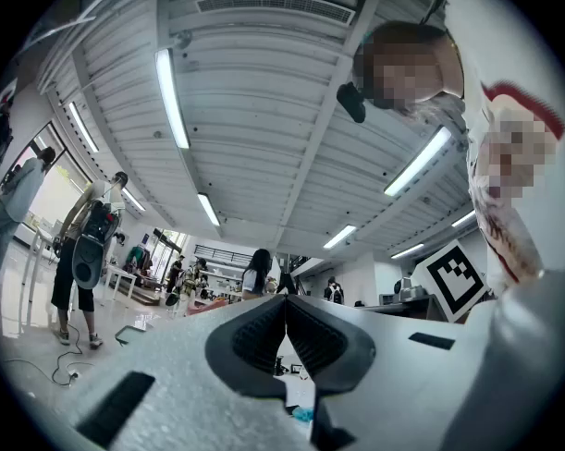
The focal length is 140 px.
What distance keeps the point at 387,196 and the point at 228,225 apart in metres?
4.29

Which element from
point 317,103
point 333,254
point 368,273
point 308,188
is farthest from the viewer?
point 333,254

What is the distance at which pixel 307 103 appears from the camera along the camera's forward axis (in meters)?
1.32

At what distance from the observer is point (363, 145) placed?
1646 millimetres

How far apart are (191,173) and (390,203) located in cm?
400.0

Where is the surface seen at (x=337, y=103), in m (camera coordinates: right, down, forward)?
(0.636, -1.416, 1.256)

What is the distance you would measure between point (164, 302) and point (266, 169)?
5.13m

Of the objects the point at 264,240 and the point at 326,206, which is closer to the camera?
the point at 326,206

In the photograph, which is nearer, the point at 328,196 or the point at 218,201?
the point at 328,196

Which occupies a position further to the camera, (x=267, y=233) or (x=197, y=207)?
(x=267, y=233)

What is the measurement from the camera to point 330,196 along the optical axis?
2649 millimetres

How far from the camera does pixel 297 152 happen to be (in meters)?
1.94

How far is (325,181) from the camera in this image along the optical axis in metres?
2.34

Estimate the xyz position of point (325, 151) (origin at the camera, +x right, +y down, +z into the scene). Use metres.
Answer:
(0.613, -1.084, 1.845)

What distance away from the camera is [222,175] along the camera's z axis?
2469mm

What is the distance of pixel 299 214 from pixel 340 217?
1013mm

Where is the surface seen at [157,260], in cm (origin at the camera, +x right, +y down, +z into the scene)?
(-635.4, 174.4, 563.3)

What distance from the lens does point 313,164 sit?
2083 millimetres

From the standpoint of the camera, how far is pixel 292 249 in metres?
4.97

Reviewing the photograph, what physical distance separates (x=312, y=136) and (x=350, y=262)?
16.847 feet

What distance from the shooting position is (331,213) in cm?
314.6

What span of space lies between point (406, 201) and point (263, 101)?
3.04m

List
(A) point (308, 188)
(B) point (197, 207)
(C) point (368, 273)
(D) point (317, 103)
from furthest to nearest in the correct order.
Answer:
(C) point (368, 273) → (B) point (197, 207) → (A) point (308, 188) → (D) point (317, 103)
